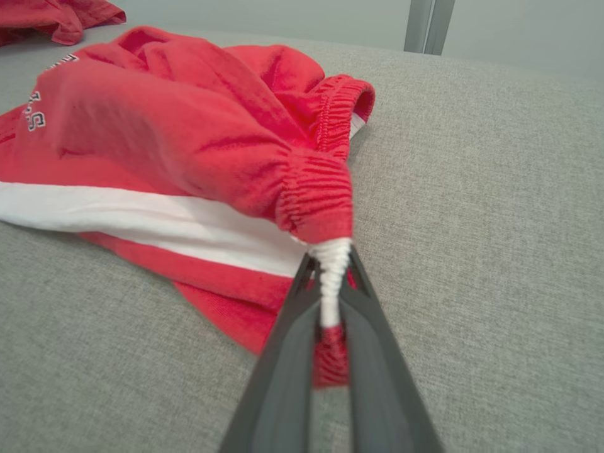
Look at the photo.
* **the surface at (131, 146) vs the surface at (352, 331) nearer:** The surface at (352, 331).
* **the surface at (99, 324) to the surface at (131, 146) straight line:** 86 mm.
* **camera depth of the surface at (2, 167):** 206 mm.
